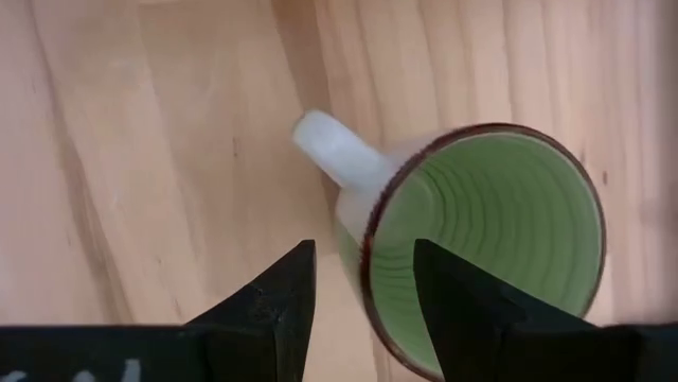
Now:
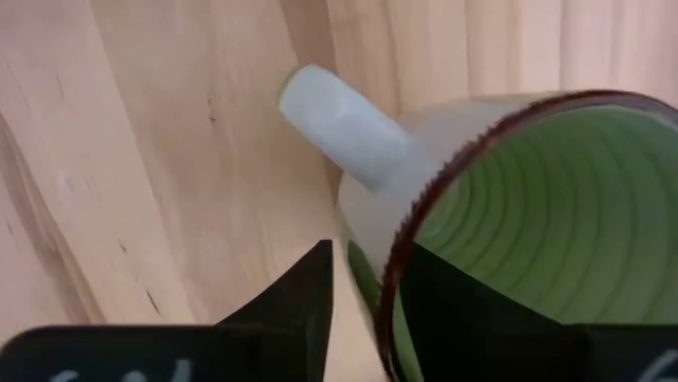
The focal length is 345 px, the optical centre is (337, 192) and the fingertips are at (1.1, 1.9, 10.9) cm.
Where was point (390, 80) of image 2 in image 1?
[375, 120]
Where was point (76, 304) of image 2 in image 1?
[112, 307]
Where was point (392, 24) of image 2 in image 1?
[376, 81]
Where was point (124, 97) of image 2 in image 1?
[169, 137]
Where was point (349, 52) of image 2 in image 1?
[342, 101]
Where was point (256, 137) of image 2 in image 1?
[269, 167]
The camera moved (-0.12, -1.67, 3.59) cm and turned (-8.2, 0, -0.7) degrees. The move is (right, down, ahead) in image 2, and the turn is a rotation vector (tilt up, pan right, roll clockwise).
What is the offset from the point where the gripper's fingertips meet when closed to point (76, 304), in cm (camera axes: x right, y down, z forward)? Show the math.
Match in image 1: (112, 307)
Lens distortion: small
Corrected for the turn = (112, 307) rotated by (8.2, 0, 0.7) degrees = (119, 252)
Disparity in y = 252 - 304 = -52 px
Pixels from centre = 252 - 192 = 60 px
Depth = (focal length * move down - pixels from centre * move ahead) / disparity = (345 * (-1.67) - 60 * 3.59) / (-52) = (-576.15 - 215.4) / (-52) = -791.55 / (-52) = 15.2 cm
Right of the camera = (x - centre x) * depth / focal length = (76 - 337) * 15.2 / 345 = -11.5 cm
Down from the camera = (y - centre y) * depth / focal length = (304 - 192) * 15.2 / 345 = 4.9 cm
Offset = (right, down, depth) - fingertips = (-11.5, 4.9, 15.2) - (1.1, 1.9, 10.9) = (-12.6, 3.0, 4.3) cm
Between the fingers? no
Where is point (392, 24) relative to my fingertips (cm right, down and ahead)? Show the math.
Match in image 1: (376, 81)
Lens distortion: small
Corrected for the turn = (376, 81) rotated by (8.2, 0, 0.7) degrees = (380, 24)
Disparity in x = 380 - 392 = -12 px
Pixels from centre = 380 - 337 = 43 px
Depth = (focal length * move right - pixels from centre * move ahead) / disparity = (345 * (-0.12) - 43 * 3.59) / (-12) = (-41.4 - 154.37) / (-12) = -195.77 / (-12) = 16.3 cm
Right of the camera = (x - centre x) * depth / focal length = (392 - 337) * 16.3 / 345 = 2.6 cm
Down from the camera = (y - centre y) * depth / focal length = (24 - 192) * 16.3 / 345 = -7.9 cm
Offset = (right, down, depth) - fingertips = (2.6, -7.9, 16.3) - (1.1, 1.9, 10.9) = (1.5, -9.8, 5.4) cm
Between the fingers? no
